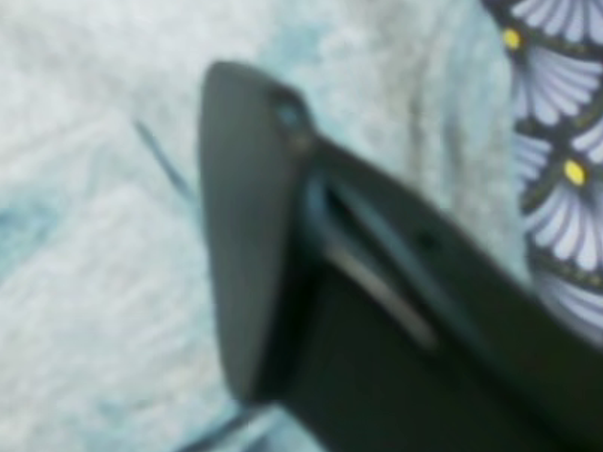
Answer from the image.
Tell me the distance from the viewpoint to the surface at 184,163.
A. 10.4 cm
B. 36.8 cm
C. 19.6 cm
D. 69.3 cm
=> C.
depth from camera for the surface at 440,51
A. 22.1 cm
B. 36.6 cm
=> A.
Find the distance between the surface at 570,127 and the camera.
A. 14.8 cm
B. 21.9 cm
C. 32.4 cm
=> B.
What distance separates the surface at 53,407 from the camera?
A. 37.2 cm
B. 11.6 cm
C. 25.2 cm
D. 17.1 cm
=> D.
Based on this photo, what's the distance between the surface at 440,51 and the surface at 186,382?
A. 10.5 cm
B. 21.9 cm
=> A.
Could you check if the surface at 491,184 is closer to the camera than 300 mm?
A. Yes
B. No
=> A.
